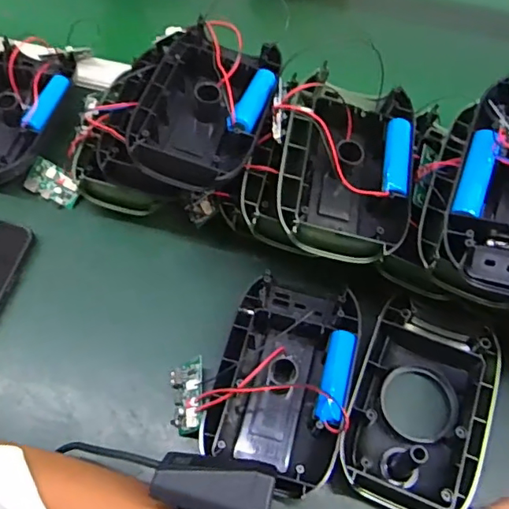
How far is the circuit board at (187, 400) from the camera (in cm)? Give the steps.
Edge pixels: (186, 362), (186, 437)
True size ≈ 5.6 cm
Size in pixels = 437 - 362 = 75 px
Focal length ≈ 530 px
Depth = focal length * true size / size in pixels = 530 * 5.6 / 75 = 39.6 cm
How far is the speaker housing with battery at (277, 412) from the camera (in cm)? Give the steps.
Edge pixels: (319, 295), (280, 497)
True size ≈ 15.7 cm
Size in pixels = sqrt((319 - 280)^2 + (497 - 295)^2) = 206 px
Depth = focal length * true size / size in pixels = 530 * 15.7 / 206 = 40.4 cm
